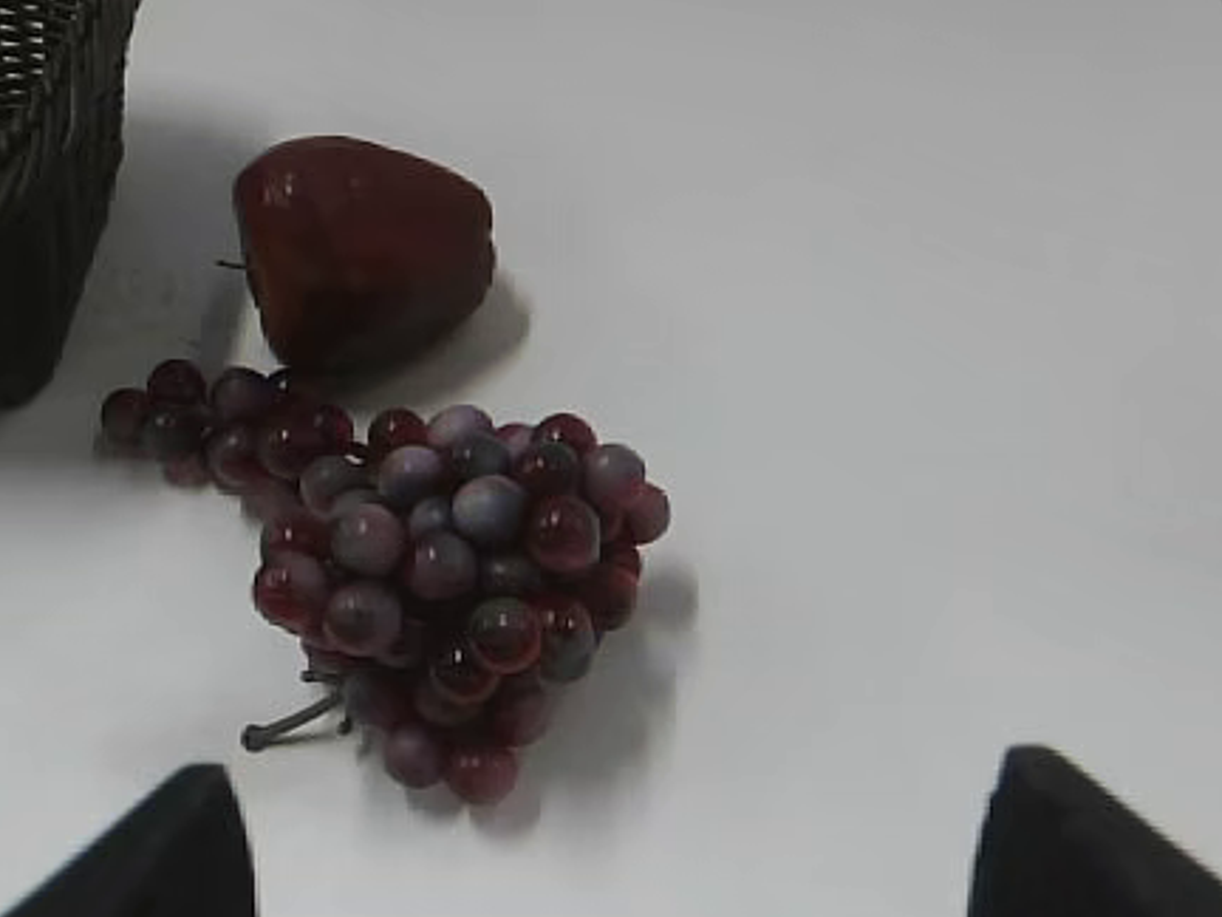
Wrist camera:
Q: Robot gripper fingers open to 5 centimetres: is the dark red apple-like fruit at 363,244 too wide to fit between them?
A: Yes
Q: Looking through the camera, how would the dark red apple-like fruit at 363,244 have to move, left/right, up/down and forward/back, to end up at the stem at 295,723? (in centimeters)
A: Left by 1 centimetre, down by 14 centimetres, back by 5 centimetres
